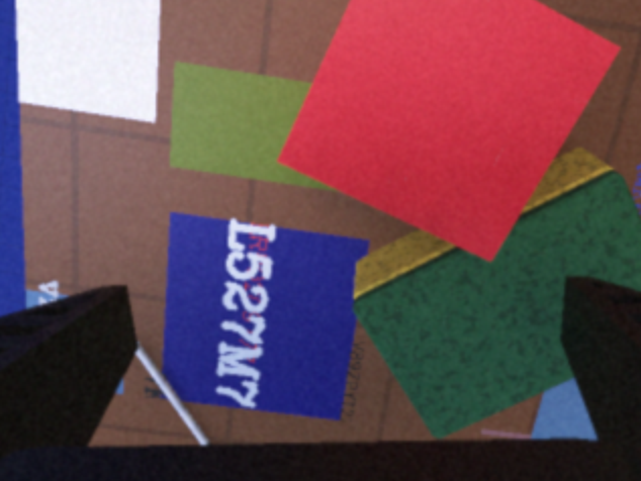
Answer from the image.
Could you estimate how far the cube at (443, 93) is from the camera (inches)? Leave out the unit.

5.3

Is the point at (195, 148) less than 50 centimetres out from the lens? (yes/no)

yes

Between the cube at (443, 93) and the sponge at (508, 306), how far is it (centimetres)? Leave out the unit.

7.6

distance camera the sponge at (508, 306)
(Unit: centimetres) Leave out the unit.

17.9

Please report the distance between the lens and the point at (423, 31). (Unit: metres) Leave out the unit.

0.129

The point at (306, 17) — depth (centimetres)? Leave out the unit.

18.6

